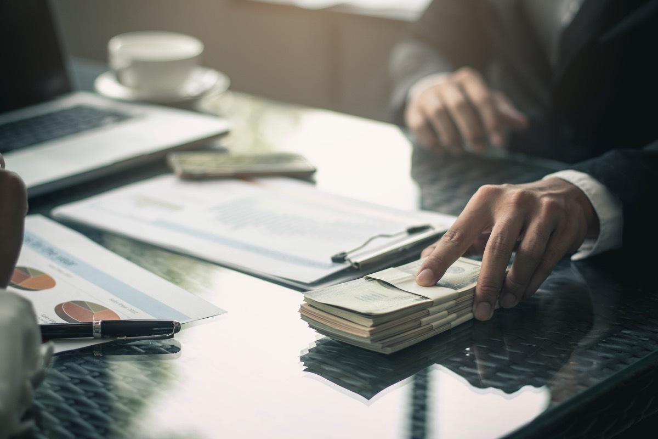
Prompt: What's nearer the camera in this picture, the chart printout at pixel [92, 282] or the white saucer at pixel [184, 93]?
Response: Between the chart printout at pixel [92, 282] and the white saucer at pixel [184, 93], the one more in the foreground is the chart printout.

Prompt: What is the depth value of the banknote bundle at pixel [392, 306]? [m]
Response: The range from the camera to the banknote bundle at pixel [392, 306] is 0.648 meters.

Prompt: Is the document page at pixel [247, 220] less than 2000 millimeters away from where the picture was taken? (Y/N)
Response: Y

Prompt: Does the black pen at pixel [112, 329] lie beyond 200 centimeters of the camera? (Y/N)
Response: N

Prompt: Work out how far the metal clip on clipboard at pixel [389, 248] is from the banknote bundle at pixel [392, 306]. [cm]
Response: The metal clip on clipboard at pixel [389, 248] and the banknote bundle at pixel [392, 306] sit about 12.7 centimeters from each other.

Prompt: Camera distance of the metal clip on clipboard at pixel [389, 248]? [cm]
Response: Looking through the camera, the metal clip on clipboard at pixel [389, 248] is about 77.0 centimeters away.

